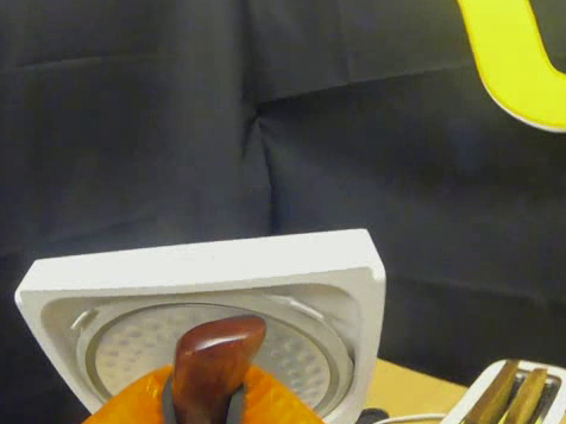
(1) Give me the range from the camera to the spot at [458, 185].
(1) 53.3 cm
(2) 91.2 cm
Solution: 1
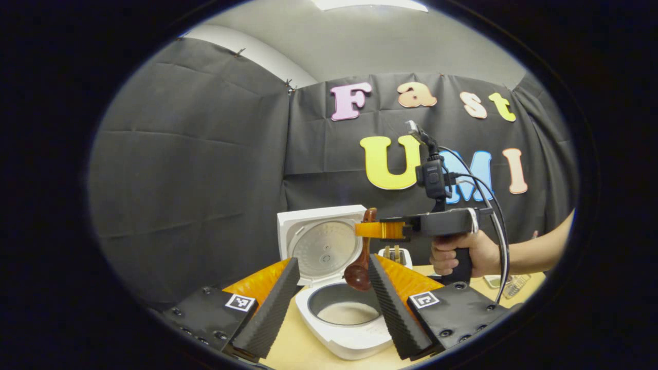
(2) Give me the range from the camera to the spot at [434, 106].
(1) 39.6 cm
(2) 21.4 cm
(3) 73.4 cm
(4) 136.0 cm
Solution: 3
